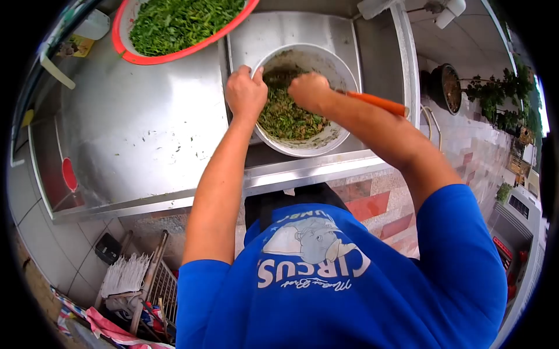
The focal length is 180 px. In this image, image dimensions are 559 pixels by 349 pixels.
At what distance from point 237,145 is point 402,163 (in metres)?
0.286

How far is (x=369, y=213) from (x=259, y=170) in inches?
65.55

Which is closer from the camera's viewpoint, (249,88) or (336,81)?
(249,88)

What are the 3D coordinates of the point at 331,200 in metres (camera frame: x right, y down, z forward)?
(0.170, 0.079, 0.599)

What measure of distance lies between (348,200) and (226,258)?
154.6 centimetres

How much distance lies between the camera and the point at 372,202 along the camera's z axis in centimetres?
166.5

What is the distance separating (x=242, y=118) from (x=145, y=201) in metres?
0.452

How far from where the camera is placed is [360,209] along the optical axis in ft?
5.387

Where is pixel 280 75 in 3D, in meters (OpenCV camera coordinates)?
(-0.004, -0.403, 0.625)

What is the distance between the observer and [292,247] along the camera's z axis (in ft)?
0.784

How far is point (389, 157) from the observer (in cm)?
25.0

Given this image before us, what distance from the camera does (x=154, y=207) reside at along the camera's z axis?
0.482 metres

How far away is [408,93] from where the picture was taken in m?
0.477

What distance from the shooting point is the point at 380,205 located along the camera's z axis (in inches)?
68.70

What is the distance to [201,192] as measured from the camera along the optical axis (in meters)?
0.280

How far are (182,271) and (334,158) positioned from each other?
48.5 centimetres

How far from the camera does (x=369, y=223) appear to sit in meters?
1.793

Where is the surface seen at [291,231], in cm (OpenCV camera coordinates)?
(1.6, 8.3, 27.0)

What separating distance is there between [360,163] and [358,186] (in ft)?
3.651
